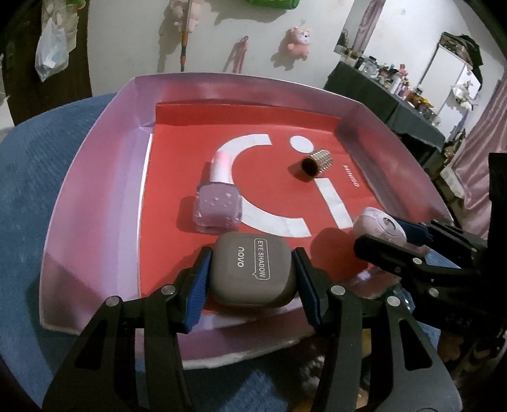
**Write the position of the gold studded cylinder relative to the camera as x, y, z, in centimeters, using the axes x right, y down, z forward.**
(6.7, -4.1, 19.0)

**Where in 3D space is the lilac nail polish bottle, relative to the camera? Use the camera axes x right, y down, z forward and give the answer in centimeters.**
(-2.3, 0.0, 13.8)

